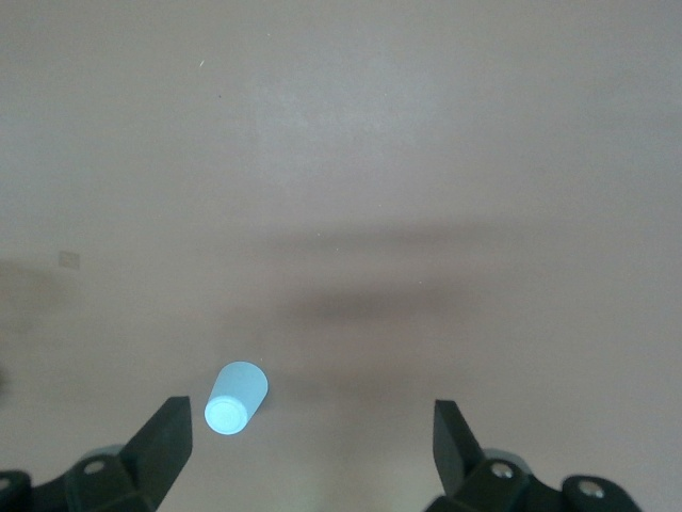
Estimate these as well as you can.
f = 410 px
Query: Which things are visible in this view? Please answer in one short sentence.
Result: A light blue cylindrical object resembling a cup and two black gripper fingers are visible against a plain greyish surface.
Query: At what distance from the camera does the spot at pixel (109, 174) appear?
Result: 0.55 meters
Query: What distance is the blue cup at pixel (236, 399) from the camera at?
Result: 0.53 meters
Query: From where this photo was taken, how far away is the spot at pixel (589, 62)?
Result: 0.50 meters
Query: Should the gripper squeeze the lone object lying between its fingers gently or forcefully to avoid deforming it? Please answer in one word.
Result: Gently
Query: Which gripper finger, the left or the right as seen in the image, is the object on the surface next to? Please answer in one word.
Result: Left
Query: More than 1.3 meters between the camera and the spot at pixel (18, 330)? (yes/no)
Result: no
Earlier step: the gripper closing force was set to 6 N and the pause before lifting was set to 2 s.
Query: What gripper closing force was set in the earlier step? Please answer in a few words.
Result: It was 6 N.
